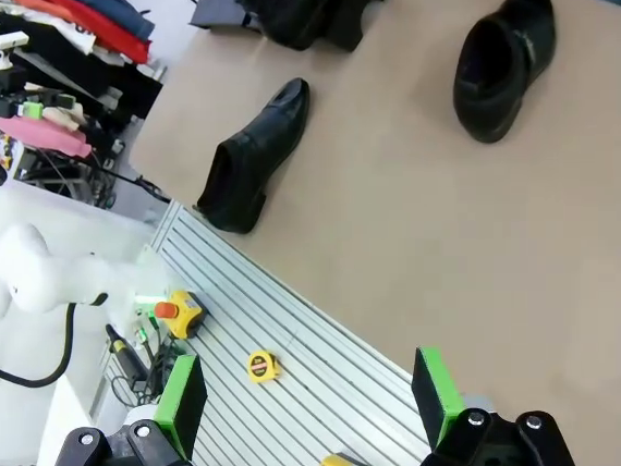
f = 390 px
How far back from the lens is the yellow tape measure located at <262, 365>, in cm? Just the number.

70.1

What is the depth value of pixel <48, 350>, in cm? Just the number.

179.4

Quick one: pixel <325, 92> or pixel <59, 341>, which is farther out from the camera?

pixel <59, 341>

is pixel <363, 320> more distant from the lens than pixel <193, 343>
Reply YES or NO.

NO

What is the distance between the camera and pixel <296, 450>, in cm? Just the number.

64.1

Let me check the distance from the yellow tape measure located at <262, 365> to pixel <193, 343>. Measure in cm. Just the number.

22.1

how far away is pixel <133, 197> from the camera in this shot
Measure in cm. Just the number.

266.6

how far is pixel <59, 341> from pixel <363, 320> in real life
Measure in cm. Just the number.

204.7

